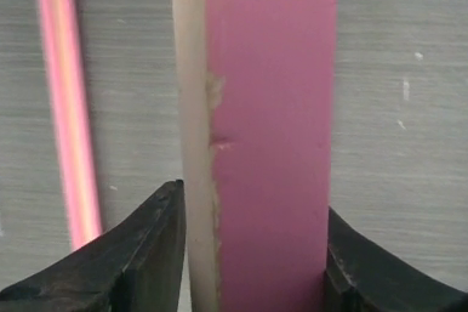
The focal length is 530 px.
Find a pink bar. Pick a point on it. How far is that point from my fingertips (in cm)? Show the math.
Where the fingertips would meet: pixel (236, 197), depth ≈ 14.9 cm
Pink bar: pixel (274, 18), depth ≈ 7.8 cm
Ahead = object depth - fingertip depth = 7.8 - 14.9 = -7.1 cm
Right of the fingertips ≈ 0.7 cm
Down from the fingertips ≈ -3.5 cm
Distance = sqrt(ahead^2 + right^2 + down^2) = sqrt((-7.1)^2 + 0.7^2 + (-3.5)^2) = 7.9 cm
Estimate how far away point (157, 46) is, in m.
0.37
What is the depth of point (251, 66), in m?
0.08
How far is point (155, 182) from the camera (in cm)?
41.0
